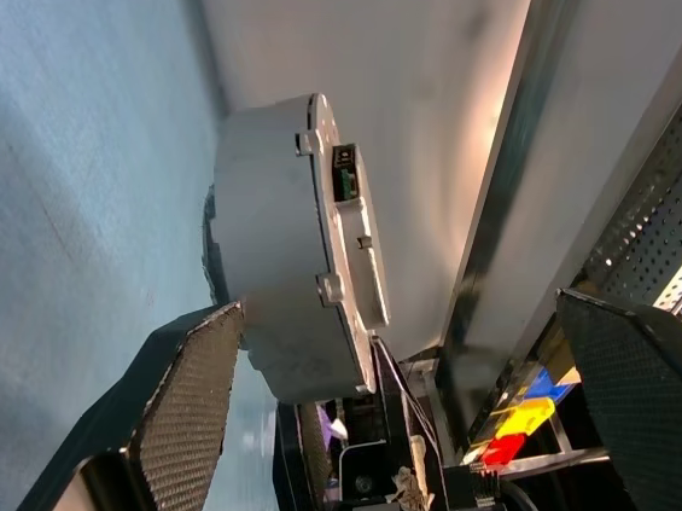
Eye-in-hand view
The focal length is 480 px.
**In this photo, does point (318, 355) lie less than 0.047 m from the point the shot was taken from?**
No

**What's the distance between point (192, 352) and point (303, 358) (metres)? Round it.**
0.04 m

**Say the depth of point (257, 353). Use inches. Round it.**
4 in

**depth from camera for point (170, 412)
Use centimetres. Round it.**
7 cm

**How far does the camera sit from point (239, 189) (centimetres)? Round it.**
11 cm

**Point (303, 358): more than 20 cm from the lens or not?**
No

